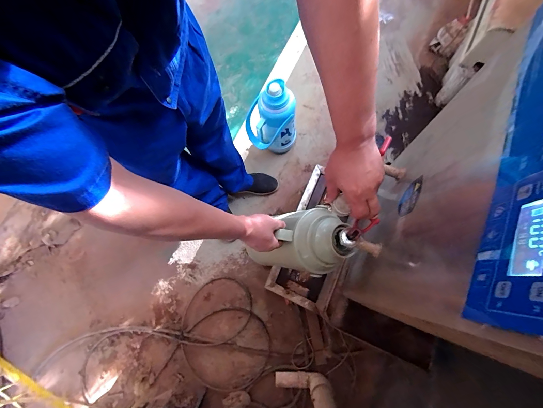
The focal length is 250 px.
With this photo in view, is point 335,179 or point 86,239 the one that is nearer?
point 335,179

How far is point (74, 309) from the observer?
110.2cm

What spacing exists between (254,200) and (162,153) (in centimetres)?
61.3

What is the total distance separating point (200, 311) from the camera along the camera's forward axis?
1.087 meters

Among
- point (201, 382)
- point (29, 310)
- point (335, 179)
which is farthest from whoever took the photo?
point (29, 310)

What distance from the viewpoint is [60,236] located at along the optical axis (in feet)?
3.937

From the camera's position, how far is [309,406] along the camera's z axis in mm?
977

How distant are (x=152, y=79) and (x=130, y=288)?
101.4cm

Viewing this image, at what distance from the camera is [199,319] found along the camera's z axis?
1075 millimetres

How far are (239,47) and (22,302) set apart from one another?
5.507 ft

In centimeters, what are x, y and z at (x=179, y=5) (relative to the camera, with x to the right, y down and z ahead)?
(-11.1, -23.9, 30.7)

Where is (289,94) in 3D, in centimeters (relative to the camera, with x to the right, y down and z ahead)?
(6.9, -41.4, 96.6)

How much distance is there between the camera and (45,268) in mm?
1152

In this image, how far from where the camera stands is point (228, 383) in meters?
1.008

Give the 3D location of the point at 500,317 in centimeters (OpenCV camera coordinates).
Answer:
(15.6, 7.7, 17.4)

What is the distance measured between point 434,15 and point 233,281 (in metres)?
1.750

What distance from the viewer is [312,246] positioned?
549 mm

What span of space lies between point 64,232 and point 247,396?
1100 mm

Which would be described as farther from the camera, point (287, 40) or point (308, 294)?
point (287, 40)

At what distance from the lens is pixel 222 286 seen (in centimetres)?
111.0

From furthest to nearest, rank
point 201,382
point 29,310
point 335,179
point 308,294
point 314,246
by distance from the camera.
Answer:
point 29,310
point 201,382
point 308,294
point 314,246
point 335,179

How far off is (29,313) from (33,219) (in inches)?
16.38
